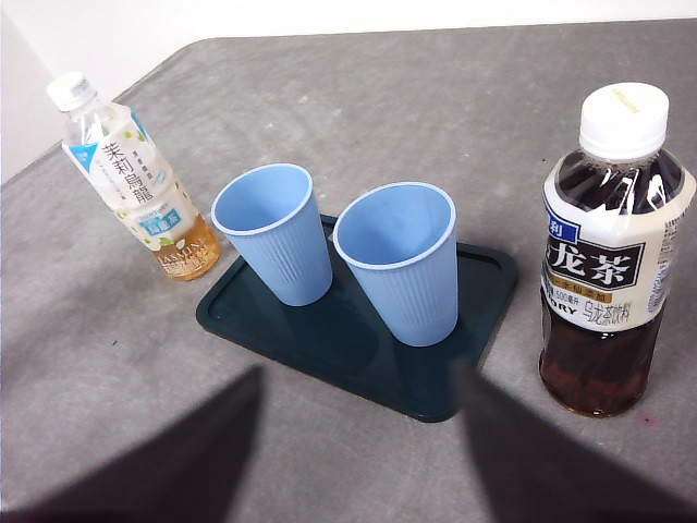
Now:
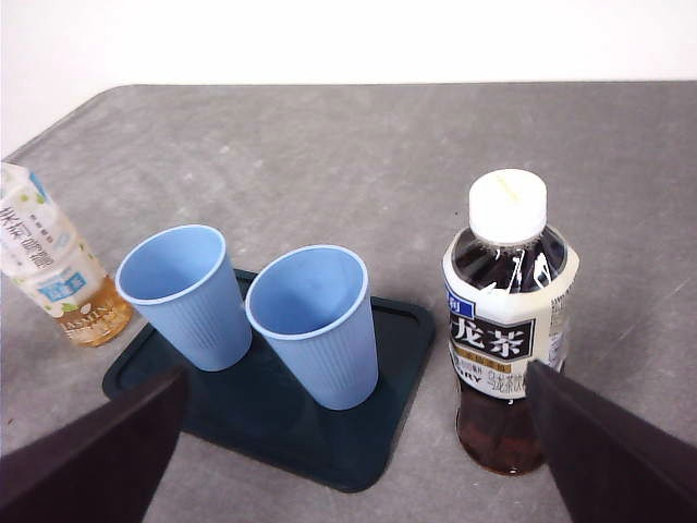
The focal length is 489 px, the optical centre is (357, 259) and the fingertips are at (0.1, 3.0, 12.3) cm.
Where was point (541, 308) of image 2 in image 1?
[654, 231]
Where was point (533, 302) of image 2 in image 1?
[646, 224]
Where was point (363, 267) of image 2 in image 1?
[450, 203]
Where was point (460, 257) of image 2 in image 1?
[564, 179]
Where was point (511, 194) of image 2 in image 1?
[630, 106]
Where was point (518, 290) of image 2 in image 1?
[630, 211]
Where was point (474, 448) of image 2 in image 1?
[557, 388]
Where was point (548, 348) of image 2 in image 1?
[654, 277]
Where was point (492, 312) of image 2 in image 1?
[599, 234]
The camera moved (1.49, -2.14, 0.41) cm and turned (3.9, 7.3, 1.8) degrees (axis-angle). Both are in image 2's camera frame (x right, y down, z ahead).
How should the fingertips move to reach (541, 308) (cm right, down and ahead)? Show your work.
Match in image 1: (654, 231)
Lens distortion: small
Corrected for the turn = (654, 231) rotated by (-3.9, -7.3, -1.8) degrees = (574, 257)
Parallax in y = 257 - 308 = -51 px
Pixels from centre = 257 - 259 = -2 px
Depth = (focal length * move down - pixels from centre * move ahead) / parallax = (489 * (-2.14) - (-2) * 0.41) / (-51) = (-1046.46 - (-0.82)) / (-51) = -1045.64 / (-51) = 20.5 cm
Right of the camera = (x - centre x) * depth / focal length = (541 - 357) * 20.5 / 489 = 7.7 cm
Down from the camera = (y - centre y) * depth / focal length = (308 - 259) * 20.5 / 489 = 2.1 cm
Offset = (right, down, depth) - fingertips = (7.7, 2.1, 20.5) - (0.1, 3.0, 12.3) = (7.6, -0.9, 8.2) cm
Is that point where the fingertips would close? no
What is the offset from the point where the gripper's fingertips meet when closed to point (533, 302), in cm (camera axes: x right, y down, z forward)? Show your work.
Match in image 1: (646, 224)
Lens distortion: small
Corrected for the turn = (646, 224) rotated by (-3.9, -7.3, -1.8) degrees = (566, 251)
Parallax in y = 251 - 302 = -51 px
Pixels from centre = 251 - 259 = -8 px
Depth = (focal length * move down - pixels from centre * move ahead) / parallax = (489 * (-2.14) - (-8) * 0.41) / (-51) = (-1046.46 - (-3.28)) / (-51) = -1043.18 / (-51) = 20.5 cm
Right of the camera = (x - centre x) * depth / focal length = (533 - 357) * 20.5 / 489 = 7.4 cm
Down from the camera = (y - centre y) * depth / focal length = (302 - 259) * 20.5 / 489 = 1.8 cm
Offset = (right, down, depth) - fingertips = (7.4, 1.8, 20.5) - (0.1, 3.0, 12.3) = (7.3, -1.2, 8.2) cm
Is that point where the fingertips would close? no
